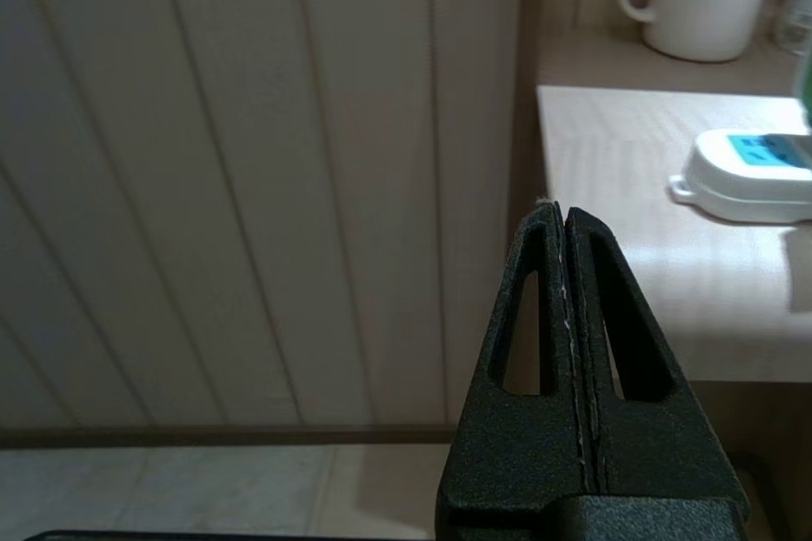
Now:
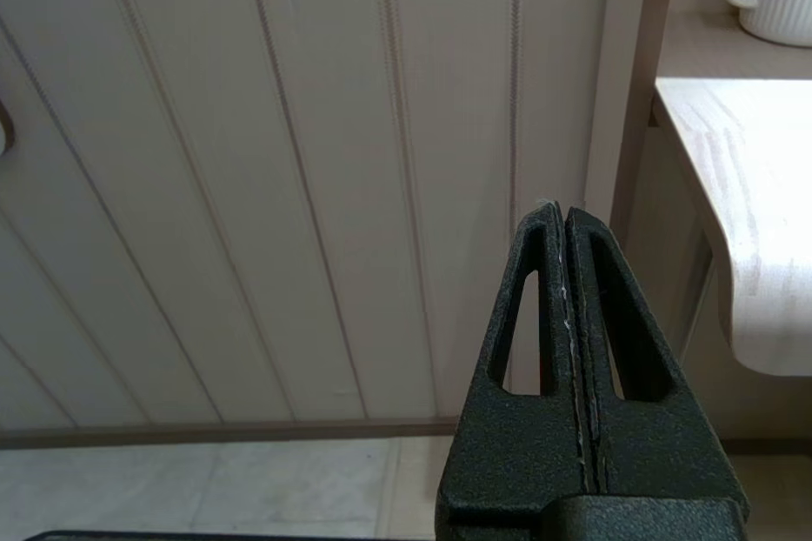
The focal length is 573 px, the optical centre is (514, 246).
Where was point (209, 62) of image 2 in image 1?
[127, 59]
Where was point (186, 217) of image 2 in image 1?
[109, 214]
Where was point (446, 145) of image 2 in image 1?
[369, 150]
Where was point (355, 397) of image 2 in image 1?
[289, 402]
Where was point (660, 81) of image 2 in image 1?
[542, 88]
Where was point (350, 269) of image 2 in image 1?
[278, 272]
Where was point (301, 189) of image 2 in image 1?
[224, 189]
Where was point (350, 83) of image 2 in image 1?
[270, 84]
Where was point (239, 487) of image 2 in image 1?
[167, 493]
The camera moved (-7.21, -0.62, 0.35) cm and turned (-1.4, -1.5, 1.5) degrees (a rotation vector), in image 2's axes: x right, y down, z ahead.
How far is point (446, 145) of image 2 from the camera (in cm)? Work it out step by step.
Same point in image 1: (369, 150)
Lens distortion: small
Corrected for the turn = (369, 150) rotated by (1.4, 1.5, -1.5) degrees = (382, 140)
Disparity in x = 382 - 446 = -64 px
Pixels from centre = 382 - 514 = -132 px
Depth = (focal length · move right - pixels from centre · move ahead) / disparity = (573 · (-7.21) - (-132) · 0.35) / (-64) = (-4131.33 - (-46.2)) / (-64) = -4085.13 / (-64) = 63.8 cm
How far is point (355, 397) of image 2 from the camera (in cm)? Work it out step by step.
Same point in image 1: (289, 402)
Lens distortion: small
Corrected for the turn = (289, 402) rotated by (1.4, 1.5, -1.5) degrees = (311, 391)
Disparity in x = 311 - 355 = -44 px
Pixels from centre = 311 - 514 = -203 px
Depth = (focal length · move right - pixels from centre · move ahead) / disparity = (573 · (-7.21) - (-203) · 0.35) / (-44) = (-4131.33 - (-71.05)) / (-44) = -4060.28 / (-44) = 92.3 cm
